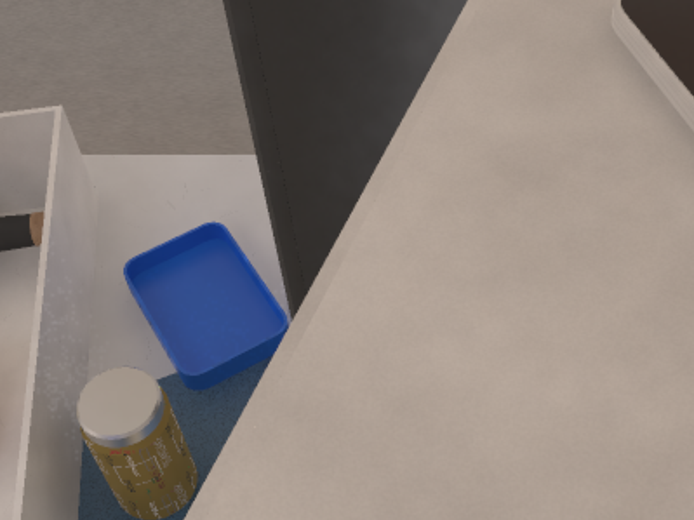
The surface at x=199, y=2 appears at a camera distance of 273.1 cm.
The straight-line distance between the tray at x=206, y=305 and the jar at x=136, y=442 is 22.3 cm.
The estimated depth of the tray at x=206, y=305 from the camera is 94.7 cm.
The surface at x=341, y=46 is at a depth of 51.7 cm.
The jar at x=136, y=442 is at a depth of 74.2 cm.
The difference in camera distance, the surface at x=25, y=286 minus the surface at x=640, y=131, is 69.8 cm.
Of the surface at x=214, y=380 and the surface at x=33, y=93, the one in front from the camera's view is the surface at x=214, y=380.
